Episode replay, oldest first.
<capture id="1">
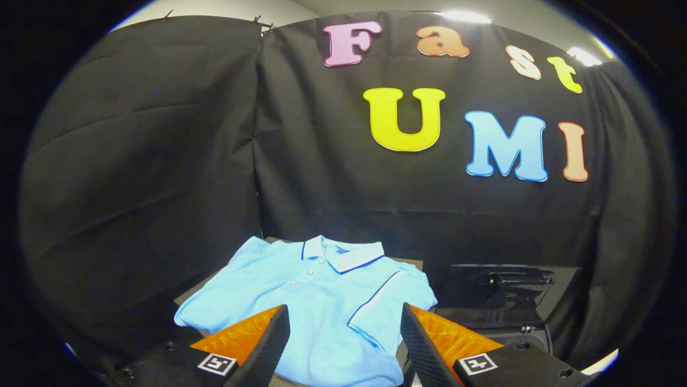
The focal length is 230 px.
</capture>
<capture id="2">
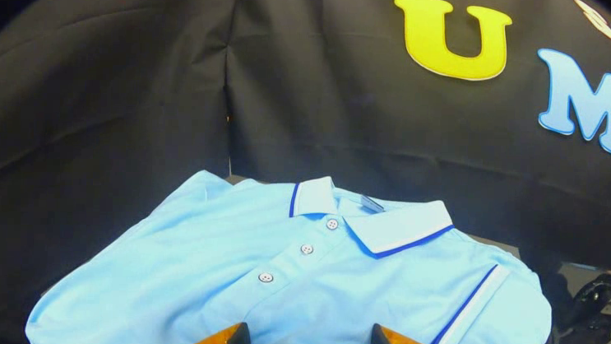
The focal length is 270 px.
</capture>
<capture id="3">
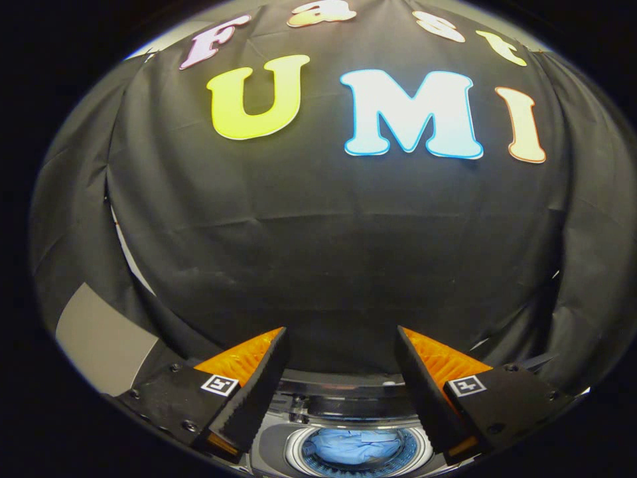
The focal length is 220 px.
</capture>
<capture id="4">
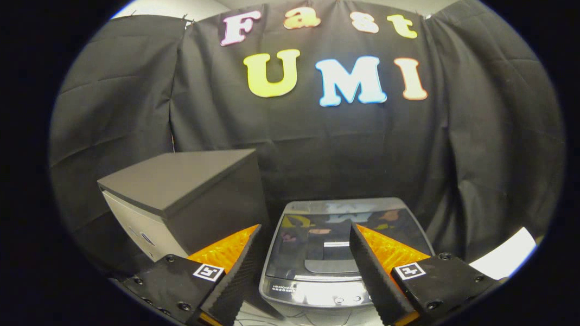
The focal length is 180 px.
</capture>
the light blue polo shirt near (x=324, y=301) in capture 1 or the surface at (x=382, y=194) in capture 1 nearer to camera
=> The light blue polo shirt near (x=324, y=301) in capture 1.
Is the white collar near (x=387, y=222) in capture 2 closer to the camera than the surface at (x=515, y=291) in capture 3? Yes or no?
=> Yes.
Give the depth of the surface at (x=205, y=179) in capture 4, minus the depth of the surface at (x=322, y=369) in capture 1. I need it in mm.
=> 102 mm.
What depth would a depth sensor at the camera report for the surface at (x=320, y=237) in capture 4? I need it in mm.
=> 393 mm.
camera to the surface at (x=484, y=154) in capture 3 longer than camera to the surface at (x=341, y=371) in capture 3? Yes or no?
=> No.
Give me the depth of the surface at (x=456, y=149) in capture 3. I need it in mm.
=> 427 mm.
